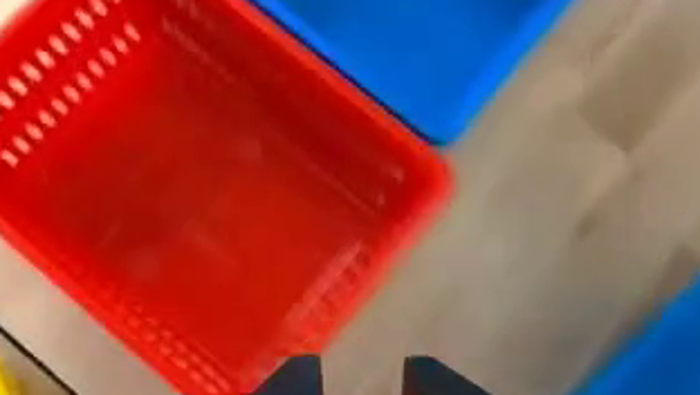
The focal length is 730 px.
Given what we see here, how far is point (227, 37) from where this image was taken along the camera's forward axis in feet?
0.92

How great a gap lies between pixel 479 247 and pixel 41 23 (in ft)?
0.71

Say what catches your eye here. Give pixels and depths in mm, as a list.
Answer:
- red shelf basket (182,169): 310 mm

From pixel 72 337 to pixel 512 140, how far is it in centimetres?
23.1

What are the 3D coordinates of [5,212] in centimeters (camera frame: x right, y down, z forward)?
(-12.5, 0.5, 25.6)

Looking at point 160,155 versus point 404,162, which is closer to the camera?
point 404,162

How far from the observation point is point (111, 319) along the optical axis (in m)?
0.23

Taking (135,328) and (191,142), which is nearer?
(135,328)

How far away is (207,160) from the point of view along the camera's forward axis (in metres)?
0.31

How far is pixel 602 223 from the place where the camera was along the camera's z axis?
1.209 ft

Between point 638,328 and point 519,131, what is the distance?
0.11 metres

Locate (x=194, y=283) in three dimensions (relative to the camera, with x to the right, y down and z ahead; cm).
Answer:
(-6.6, 3.6, 30.0)

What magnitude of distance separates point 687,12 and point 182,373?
1.085 ft

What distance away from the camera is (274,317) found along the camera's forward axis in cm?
30.0

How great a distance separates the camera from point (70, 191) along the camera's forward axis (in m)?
0.30

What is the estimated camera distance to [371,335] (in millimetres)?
342

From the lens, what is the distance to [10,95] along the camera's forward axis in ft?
0.88

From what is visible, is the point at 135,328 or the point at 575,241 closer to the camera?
the point at 135,328
